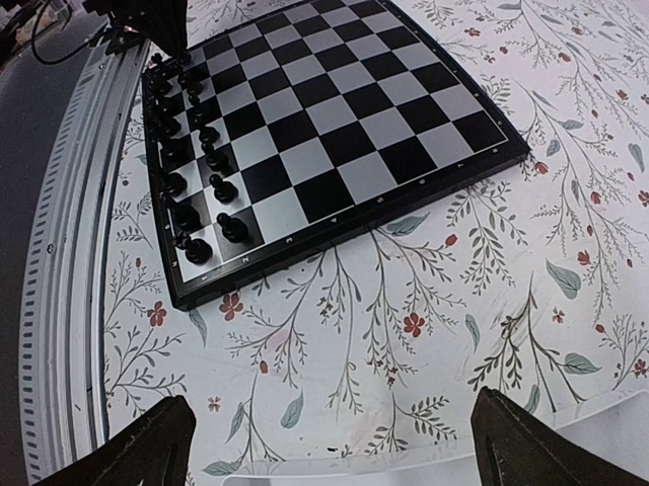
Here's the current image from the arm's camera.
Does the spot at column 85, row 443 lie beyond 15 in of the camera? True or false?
False.
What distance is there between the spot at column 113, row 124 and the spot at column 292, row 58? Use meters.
roughly 0.215 m
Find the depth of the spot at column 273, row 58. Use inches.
Roughly 11.4 in from the viewpoint.
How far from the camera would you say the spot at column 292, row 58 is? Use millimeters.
I'd estimate 286 mm.
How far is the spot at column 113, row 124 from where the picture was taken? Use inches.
I'd say 12.7 in.
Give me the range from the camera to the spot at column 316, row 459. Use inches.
Close to 7.3 in.
